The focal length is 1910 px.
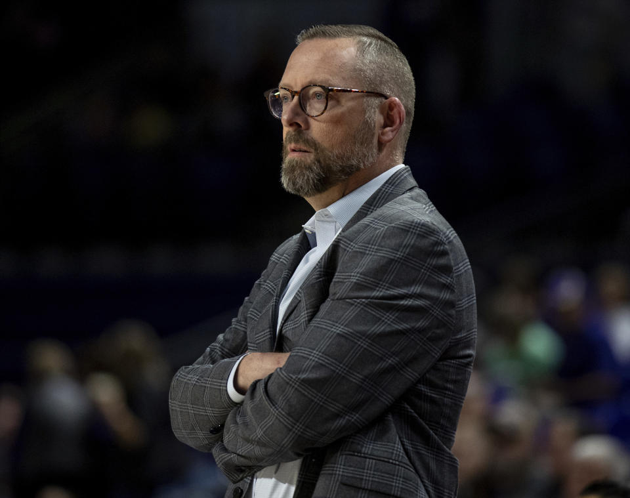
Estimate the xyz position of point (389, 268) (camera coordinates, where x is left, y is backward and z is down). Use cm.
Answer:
(-13, -334, 3)

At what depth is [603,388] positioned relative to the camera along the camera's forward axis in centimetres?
1122

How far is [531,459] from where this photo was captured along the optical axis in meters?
8.30

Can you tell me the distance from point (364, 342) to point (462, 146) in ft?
40.8

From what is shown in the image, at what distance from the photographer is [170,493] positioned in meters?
9.61

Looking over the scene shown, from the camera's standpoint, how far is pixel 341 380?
3.23 metres

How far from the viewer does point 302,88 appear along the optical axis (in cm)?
374

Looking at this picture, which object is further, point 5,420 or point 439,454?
point 5,420

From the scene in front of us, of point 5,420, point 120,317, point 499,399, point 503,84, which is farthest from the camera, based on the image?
point 503,84

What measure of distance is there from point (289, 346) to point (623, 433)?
731cm

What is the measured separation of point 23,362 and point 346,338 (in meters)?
11.8

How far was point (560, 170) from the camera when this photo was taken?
1537 cm

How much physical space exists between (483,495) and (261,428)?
15.7ft

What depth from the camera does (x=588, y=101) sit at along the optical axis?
52.5 ft

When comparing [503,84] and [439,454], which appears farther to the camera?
[503,84]

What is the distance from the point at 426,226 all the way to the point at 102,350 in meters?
8.55

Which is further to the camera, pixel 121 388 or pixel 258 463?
pixel 121 388

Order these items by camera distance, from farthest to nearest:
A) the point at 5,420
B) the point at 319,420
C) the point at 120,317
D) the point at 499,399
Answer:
the point at 120,317 → the point at 5,420 → the point at 499,399 → the point at 319,420

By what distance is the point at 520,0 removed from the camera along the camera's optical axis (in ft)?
59.8

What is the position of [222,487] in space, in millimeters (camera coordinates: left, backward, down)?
(463, -9500, 1187)

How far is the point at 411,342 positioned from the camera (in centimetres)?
329

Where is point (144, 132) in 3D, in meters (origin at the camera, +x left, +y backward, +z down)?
(1.52, -17.03, -1.04)

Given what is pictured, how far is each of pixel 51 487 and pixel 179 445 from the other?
0.86 m
